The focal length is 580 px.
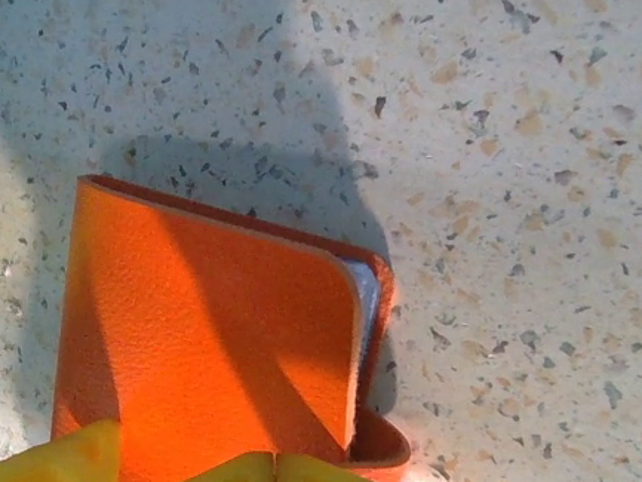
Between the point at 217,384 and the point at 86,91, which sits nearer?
the point at 217,384

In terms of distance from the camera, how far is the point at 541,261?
10.0 cm

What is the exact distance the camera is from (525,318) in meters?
0.102

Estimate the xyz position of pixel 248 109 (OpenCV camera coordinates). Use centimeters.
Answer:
(-1.5, -2.6, 11.7)

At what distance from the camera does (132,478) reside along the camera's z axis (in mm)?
116

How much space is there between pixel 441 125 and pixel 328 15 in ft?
0.097

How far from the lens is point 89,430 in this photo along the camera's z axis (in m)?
0.111

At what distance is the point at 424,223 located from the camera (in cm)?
10.7

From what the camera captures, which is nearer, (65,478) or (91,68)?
(65,478)

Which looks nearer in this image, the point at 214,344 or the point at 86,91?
the point at 214,344

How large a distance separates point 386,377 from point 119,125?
80 mm

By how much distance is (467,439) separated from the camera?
107 millimetres

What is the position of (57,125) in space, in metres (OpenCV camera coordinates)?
(-0.063, -0.028, 0.135)

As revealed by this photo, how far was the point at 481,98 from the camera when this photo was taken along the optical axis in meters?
0.102

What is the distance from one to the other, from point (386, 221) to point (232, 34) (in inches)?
1.92

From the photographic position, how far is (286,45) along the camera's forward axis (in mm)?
113

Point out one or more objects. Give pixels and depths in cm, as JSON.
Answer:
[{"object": "card holder", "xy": [208, 338], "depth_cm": 10.7}]

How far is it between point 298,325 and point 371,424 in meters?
0.026
